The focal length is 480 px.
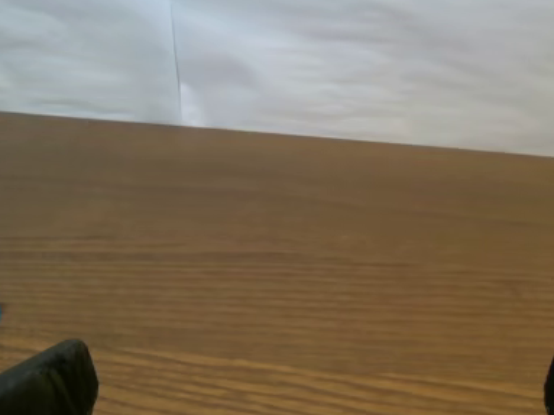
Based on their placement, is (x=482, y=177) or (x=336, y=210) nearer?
(x=336, y=210)

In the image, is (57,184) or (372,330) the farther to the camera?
(57,184)

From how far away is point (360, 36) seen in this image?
565 millimetres

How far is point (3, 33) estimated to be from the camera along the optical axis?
0.644 meters

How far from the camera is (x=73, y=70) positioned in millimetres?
653

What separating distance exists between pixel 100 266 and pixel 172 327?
0.100m

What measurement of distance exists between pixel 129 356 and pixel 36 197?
0.254 meters

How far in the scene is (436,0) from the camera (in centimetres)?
52.9

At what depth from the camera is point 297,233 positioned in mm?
441

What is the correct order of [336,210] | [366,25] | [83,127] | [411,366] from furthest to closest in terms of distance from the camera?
1. [83,127]
2. [366,25]
3. [336,210]
4. [411,366]

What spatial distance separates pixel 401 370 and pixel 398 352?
1.6 cm

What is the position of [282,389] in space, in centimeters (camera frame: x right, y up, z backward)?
(0.4, -11.4, -29.2)

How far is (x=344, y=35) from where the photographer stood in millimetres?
568

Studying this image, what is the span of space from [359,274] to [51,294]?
0.241 metres

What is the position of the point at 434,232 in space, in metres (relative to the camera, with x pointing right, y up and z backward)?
(0.152, -0.024, -0.443)

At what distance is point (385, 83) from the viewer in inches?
23.16

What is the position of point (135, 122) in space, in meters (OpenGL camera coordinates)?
(-0.192, 0.116, -0.670)

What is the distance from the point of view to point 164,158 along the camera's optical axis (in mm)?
578

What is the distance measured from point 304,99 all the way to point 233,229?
0.246m

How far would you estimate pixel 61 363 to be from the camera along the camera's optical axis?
91 millimetres

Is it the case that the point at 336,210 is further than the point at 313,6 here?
No

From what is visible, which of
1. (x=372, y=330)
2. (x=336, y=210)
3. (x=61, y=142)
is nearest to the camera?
(x=372, y=330)

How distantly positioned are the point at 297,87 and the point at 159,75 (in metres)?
0.180
